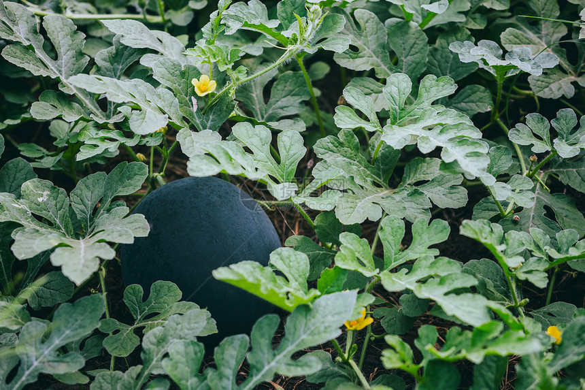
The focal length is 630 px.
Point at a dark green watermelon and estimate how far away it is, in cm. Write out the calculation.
Pixel: (202, 248)
Edge pixels: (160, 188), (254, 321)
Apparent size = sqrt((254 - 160)**2 + (321 - 188)**2) = 163 px
Physical size ~ 22.0 cm
Distance = focal length * physical size / apparent size = 630 * 22.0 / 163 = 85.0 cm
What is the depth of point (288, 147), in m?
0.82
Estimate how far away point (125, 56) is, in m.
0.94
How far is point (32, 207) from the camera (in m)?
0.80
